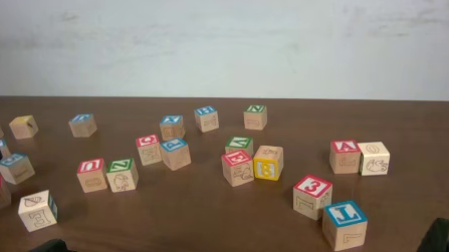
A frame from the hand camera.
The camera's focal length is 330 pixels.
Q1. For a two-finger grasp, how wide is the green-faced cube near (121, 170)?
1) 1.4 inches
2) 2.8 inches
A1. 1

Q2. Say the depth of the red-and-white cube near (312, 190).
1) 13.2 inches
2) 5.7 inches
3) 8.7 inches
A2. 1

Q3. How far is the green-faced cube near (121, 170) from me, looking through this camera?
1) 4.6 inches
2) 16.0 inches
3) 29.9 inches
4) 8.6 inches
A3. 2

